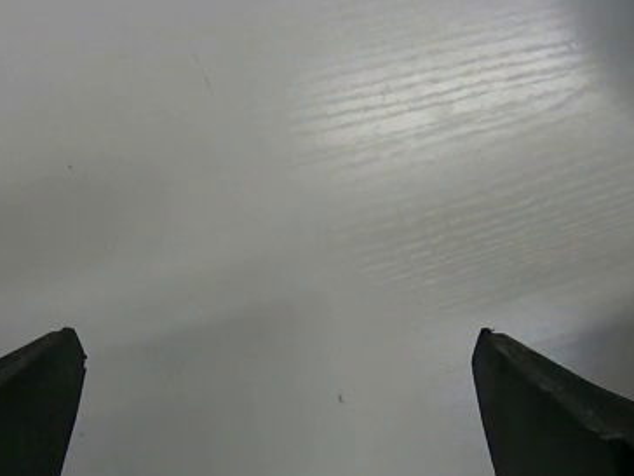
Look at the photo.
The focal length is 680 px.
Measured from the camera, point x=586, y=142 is 27 centimetres away.
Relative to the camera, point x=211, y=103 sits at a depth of 25 centimetres.
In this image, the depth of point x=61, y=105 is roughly 24 centimetres.
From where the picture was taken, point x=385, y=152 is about 26 centimetres away.
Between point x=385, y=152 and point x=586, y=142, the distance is 8 centimetres.
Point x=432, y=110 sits 26 centimetres from the camera.
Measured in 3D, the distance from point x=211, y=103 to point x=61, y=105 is 5 centimetres.
